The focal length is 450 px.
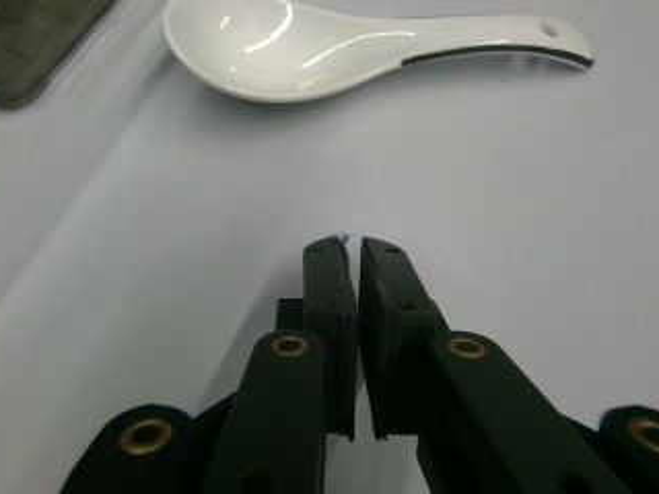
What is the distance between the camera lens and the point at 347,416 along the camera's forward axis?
0.075m

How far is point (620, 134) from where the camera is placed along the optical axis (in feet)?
0.468

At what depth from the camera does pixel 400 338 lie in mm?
74

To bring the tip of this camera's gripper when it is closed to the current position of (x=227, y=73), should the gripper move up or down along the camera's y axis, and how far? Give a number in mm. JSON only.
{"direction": "up", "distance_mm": 55}

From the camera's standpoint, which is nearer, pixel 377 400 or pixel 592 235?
pixel 377 400

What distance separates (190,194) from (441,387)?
0.090 meters

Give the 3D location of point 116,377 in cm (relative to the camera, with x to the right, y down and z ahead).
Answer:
(-5.2, 3.2, 10.6)

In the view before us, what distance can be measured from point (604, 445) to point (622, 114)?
0.127 m

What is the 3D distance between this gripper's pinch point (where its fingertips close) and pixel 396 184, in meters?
0.034

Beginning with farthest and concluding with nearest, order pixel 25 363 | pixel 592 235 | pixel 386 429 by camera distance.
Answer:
pixel 592 235, pixel 25 363, pixel 386 429

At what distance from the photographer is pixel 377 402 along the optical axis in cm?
7.8

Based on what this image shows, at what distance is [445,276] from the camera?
0.121 meters

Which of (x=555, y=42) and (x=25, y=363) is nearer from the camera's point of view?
(x=25, y=363)

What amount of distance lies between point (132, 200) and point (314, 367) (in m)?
0.087

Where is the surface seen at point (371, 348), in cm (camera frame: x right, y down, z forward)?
(0.8, 1.9, 8.2)

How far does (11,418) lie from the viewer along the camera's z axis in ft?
0.330

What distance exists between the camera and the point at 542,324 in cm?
11.7

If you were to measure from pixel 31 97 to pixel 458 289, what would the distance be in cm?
13.9

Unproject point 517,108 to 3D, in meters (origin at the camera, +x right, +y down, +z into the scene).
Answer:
(0.060, -0.044, 0.145)

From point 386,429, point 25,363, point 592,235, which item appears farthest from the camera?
point 592,235

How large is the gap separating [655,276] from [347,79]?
10.2 centimetres

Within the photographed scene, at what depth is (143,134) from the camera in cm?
13.3

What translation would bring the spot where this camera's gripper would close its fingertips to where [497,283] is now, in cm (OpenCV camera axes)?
(4.0, 0.2, 0.7)

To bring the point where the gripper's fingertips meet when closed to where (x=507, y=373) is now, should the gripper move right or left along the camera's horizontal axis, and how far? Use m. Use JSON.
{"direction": "right", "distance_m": 0.020}

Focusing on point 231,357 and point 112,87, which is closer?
point 231,357

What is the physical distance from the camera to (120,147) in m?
0.131
